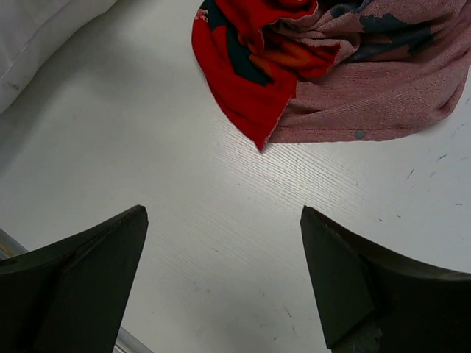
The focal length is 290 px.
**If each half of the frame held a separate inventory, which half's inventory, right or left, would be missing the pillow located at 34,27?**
right

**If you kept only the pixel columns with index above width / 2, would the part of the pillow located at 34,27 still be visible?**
no

